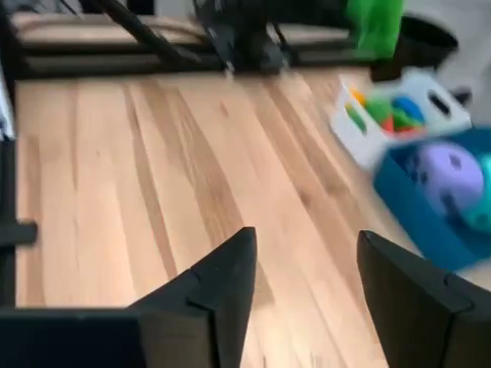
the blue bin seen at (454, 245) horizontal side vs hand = Right
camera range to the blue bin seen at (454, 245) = 15.3 in
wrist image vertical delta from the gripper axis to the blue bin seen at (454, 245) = 5.8 in down
